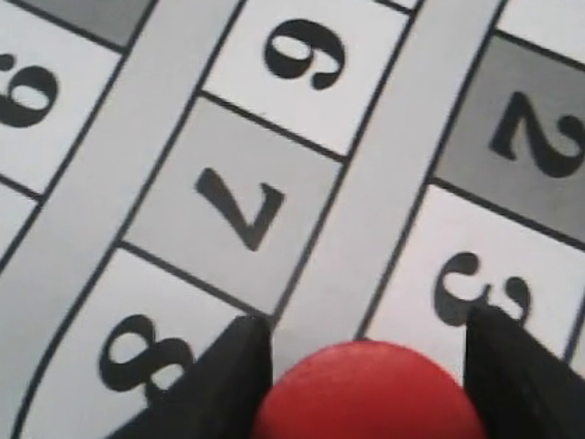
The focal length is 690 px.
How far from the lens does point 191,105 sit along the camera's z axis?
0.620 ft

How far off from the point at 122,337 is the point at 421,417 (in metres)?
0.100

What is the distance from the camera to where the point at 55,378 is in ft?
0.577

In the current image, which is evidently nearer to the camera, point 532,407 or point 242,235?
point 532,407

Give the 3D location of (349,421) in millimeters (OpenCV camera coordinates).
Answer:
(8, 28, 96)

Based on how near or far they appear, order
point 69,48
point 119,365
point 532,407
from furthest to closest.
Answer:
1. point 69,48
2. point 119,365
3. point 532,407

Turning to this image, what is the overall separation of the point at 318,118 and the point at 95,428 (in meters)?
0.095

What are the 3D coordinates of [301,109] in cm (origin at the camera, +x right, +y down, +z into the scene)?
(0.2, -3.0, 18.5)

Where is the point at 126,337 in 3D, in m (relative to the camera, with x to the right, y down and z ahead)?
(-0.041, 0.029, 0.176)

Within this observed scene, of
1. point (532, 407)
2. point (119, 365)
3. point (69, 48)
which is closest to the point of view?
point (532, 407)

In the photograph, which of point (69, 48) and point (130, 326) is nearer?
point (130, 326)

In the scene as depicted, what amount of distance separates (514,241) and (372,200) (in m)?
0.037

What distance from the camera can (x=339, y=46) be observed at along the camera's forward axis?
0.188 metres

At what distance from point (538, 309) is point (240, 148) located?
0.283 ft

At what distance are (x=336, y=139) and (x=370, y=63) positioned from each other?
0.077 ft

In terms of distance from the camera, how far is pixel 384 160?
179 mm

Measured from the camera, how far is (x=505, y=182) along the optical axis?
17.3 centimetres

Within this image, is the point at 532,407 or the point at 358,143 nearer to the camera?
the point at 532,407

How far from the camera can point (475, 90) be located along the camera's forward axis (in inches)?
7.10

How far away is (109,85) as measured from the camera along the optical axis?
0.193 metres

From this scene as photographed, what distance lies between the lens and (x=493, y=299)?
0.167 meters

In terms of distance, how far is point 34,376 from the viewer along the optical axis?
17.7 centimetres
